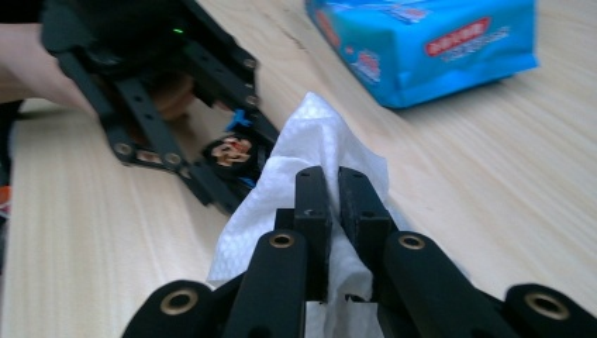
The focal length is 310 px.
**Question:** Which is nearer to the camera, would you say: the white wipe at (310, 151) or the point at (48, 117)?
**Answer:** white wipe at (310, 151)

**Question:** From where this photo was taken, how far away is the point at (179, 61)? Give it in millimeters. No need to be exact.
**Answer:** 168

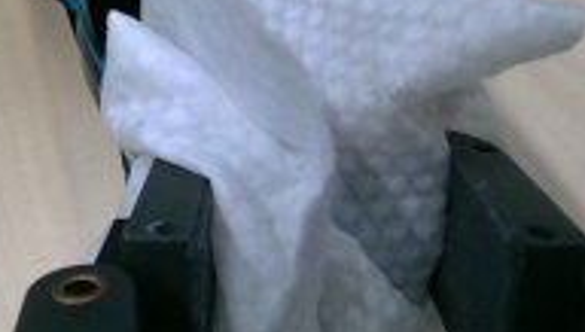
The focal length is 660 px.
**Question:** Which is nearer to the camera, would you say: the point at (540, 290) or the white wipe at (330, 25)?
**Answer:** point at (540, 290)

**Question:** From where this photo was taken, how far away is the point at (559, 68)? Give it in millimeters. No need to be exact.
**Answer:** 167

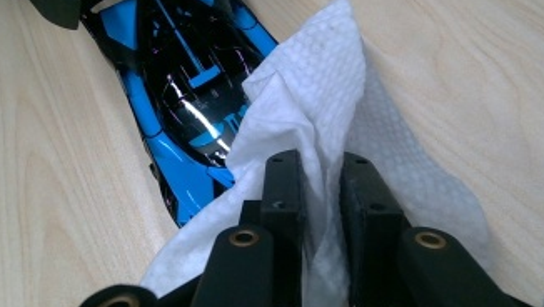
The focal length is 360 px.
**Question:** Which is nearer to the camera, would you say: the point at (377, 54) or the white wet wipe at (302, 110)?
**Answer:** white wet wipe at (302, 110)

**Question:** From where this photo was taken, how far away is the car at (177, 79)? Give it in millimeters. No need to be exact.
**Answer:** 152

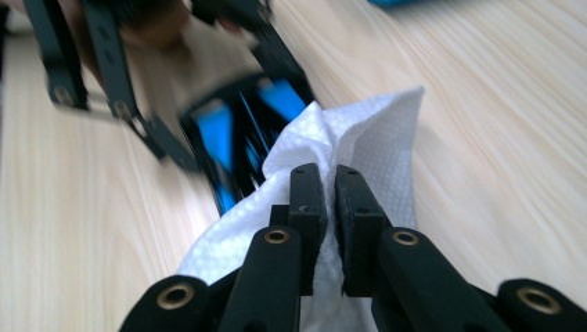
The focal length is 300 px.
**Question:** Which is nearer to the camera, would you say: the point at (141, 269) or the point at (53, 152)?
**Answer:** point at (141, 269)

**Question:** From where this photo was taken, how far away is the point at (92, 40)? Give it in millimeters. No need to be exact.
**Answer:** 140

